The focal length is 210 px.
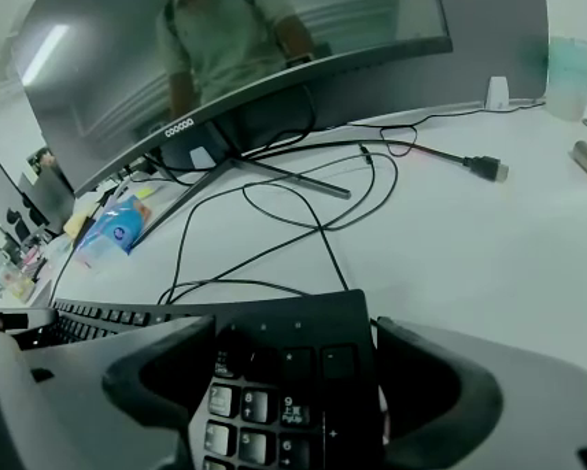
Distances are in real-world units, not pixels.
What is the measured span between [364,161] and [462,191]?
0.114 m

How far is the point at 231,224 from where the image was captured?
22.5cm

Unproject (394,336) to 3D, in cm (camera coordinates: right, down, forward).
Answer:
(4.5, 4.7, 8.4)

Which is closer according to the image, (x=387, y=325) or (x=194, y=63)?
(x=387, y=325)

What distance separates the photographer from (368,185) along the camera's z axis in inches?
7.63

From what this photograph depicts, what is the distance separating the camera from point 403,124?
0.844 feet

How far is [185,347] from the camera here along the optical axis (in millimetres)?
79

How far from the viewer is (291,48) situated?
146 millimetres

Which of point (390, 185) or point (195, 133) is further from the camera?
point (195, 133)

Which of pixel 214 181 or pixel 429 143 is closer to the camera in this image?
pixel 429 143

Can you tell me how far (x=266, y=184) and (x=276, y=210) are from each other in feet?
0.196

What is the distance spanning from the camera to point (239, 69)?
0.160 meters

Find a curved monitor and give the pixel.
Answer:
[229,14]

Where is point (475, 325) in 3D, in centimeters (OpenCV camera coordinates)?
(9.8, 5.2, 8.7)

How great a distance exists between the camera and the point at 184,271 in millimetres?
198

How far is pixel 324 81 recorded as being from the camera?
9.62 inches

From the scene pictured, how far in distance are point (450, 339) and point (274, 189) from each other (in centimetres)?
21.7

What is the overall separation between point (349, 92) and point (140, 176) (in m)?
0.483
